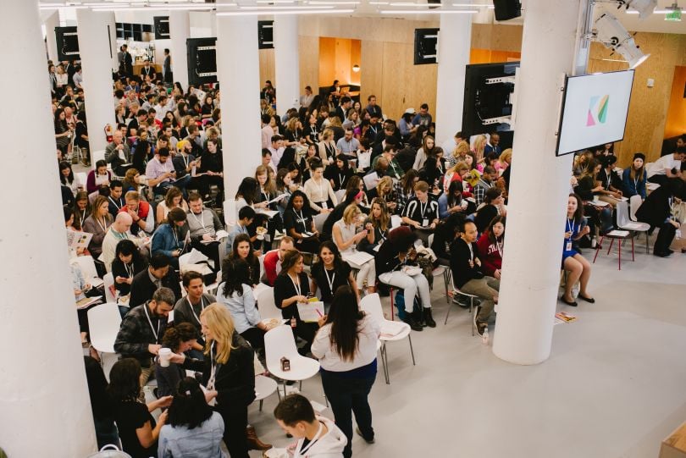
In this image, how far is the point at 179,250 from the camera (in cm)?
782

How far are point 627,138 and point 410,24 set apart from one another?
701cm

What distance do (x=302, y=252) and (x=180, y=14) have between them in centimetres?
1641

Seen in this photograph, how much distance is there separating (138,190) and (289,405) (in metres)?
6.68

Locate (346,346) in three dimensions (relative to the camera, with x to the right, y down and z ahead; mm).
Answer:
(29, 886, 4957)

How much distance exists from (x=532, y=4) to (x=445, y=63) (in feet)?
23.8

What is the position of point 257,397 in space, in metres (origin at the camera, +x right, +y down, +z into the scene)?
(-0.71, 1.39, 5.44)

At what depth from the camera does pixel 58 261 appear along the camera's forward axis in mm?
3910

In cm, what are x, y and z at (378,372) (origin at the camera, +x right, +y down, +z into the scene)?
(36, 146, 671)

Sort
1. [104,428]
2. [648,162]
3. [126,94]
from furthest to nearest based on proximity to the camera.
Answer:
[126,94]
[648,162]
[104,428]

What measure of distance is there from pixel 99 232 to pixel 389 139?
6298 millimetres

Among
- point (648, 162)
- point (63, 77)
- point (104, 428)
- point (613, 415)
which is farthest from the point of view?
point (63, 77)

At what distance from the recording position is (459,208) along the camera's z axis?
917 centimetres

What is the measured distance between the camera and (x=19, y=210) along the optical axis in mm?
3668

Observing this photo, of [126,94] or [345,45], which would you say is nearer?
[126,94]

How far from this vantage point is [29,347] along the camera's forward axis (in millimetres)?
3852

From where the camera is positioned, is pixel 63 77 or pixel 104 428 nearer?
pixel 104 428

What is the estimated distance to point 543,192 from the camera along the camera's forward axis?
6.36 metres

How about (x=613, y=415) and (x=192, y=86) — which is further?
(x=192, y=86)

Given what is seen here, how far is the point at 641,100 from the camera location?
14.2 metres

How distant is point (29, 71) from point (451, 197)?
6484mm

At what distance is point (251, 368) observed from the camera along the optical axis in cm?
498

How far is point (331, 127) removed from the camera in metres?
14.1
